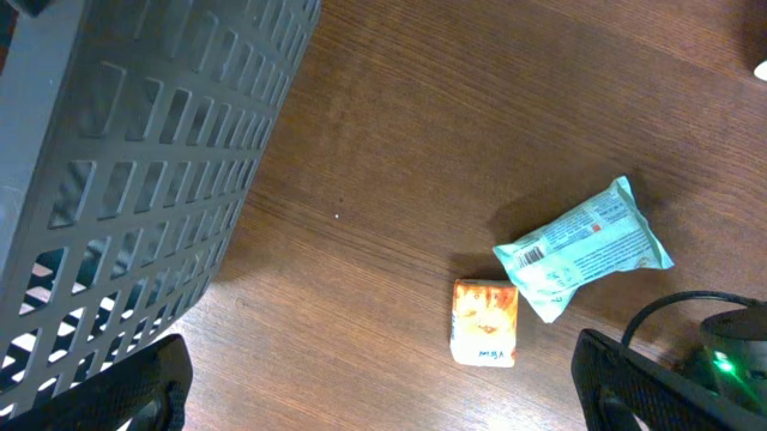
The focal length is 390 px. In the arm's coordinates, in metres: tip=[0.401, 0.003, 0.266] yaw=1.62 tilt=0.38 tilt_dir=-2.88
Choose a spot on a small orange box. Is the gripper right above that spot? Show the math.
Small orange box: at (485, 299)
Where the gripper would land: (408, 228)
Error right in the picture ≈ 0.069 m
Error up in the picture ≈ -0.059 m
Picture right, in the arm's axes = (cos(yaw), sin(yaw)) = (cos(1.62), sin(1.62)) = (-0.049, 0.999)
Picture up, in the arm's axes = (-sin(yaw), cos(yaw)) = (-0.999, -0.049)
Move = error right · picture right + error up · picture up = 0.069 · (-0.049, 0.999) + (-0.059) · (-0.999, -0.049) = (0.056, 0.072) m
Goal = tip + move = (0.401, 0.003) + (0.056, 0.072) = (0.457, 0.075) m
Length of the move = √(0.056² + 0.072²) = 0.091 m
Lined up (within 0.02 m)? 0.091 ≥ 0.02, so no
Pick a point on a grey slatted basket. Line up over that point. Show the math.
Grey slatted basket: at (145, 82)
Where the gripper would land: (408, 228)
Error right in the picture ≈ -0.098 m
Error up in the picture ≈ 0.081 m
Picture right, in the arm's axes = (cos(yaw), sin(yaw)) = (cos(1.62), sin(1.62)) = (-0.049, 0.999)
Picture up, in the arm's axes = (-sin(yaw), cos(yaw)) = (-0.999, -0.049)
Move = error right · picture right + error up · picture up = -0.098 · (-0.049, 0.999) + 0.081 · (-0.999, -0.049) = (-0.076, -0.102) m
Goal = tip + move = (0.401, 0.003) + (-0.076, -0.102) = (0.325, -0.099) m
Length of the move = √((-0.076)² + (-0.102)²) = 0.127 m
Lined up already (within 0.02 m)? 0.127 ≥ 0.02, so no
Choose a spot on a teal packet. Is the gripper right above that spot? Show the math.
Teal packet: at (597, 241)
Where the gripper would land: (408, 228)
Error right in the picture ≈ 0.155 m
Error up in the picture ≈ -0.004 m
Picture right, in the arm's axes = (cos(yaw), sin(yaw)) = (cos(1.62), sin(1.62)) = (-0.049, 0.999)
Picture up, in the arm's axes = (-sin(yaw), cos(yaw)) = (-0.999, -0.049)
Move = error right · picture right + error up · picture up = 0.155 · (-0.049, 0.999) + (-0.004) · (-0.999, -0.049) = (-0.004, 0.155) m
Goal = tip + move = (0.401, 0.003) + (-0.004, 0.155) = (0.397, 0.158) m
Length of the move = √((-0.004)² + 0.155²) = 0.155 m
Lined up (within 0.02 m)? 0.155 ≥ 0.02, so no
